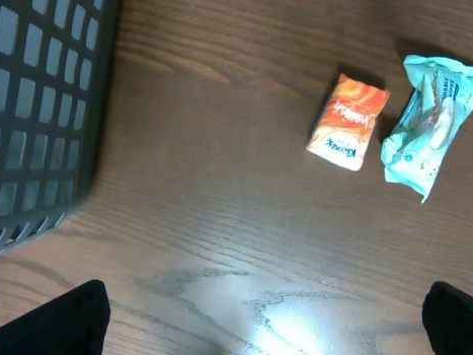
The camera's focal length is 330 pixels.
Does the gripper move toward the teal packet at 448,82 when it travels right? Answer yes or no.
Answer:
yes
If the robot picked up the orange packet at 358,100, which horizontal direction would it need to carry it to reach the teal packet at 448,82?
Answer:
right
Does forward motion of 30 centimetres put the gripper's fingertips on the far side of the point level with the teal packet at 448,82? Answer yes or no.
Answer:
yes
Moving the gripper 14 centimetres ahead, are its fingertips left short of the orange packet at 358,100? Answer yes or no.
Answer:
yes
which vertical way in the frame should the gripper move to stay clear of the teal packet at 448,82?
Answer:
down
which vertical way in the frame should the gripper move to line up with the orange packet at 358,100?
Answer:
up
